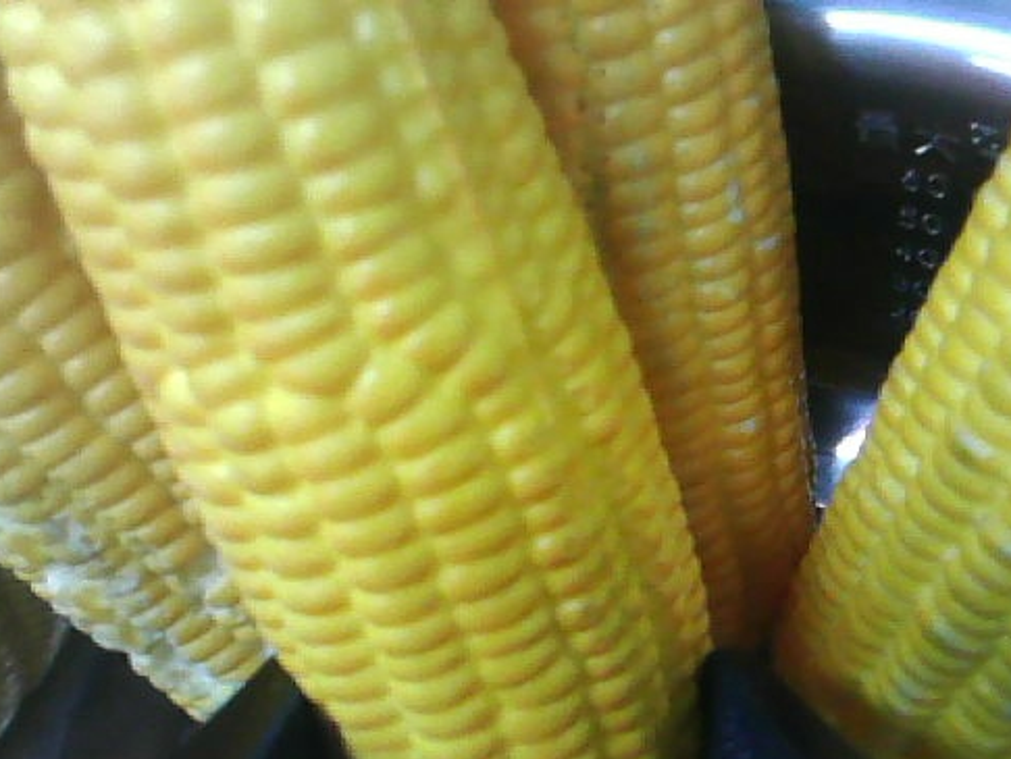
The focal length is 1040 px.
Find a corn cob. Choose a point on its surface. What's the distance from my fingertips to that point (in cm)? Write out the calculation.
Where the fingertips would meet: pixel (522, 730), depth ≈ 12.0 cm
Corn cob: pixel (298, 229), depth ≈ 7.2 cm
Ahead = object depth - fingertip depth = 7.2 - 12.0 = -4.8 cm
Right of the fingertips ≈ -1.6 cm
Down from the fingertips ≈ -4.7 cm
Straight-line distance = sqrt(ahead^2 + right^2 + down^2) = sqrt((-4.8)^2 + (-1.6)^2 + (-4.7)^2) = 6.9 cm
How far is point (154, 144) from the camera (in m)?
0.070
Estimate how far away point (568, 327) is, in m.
0.086
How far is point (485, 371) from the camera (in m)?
0.081
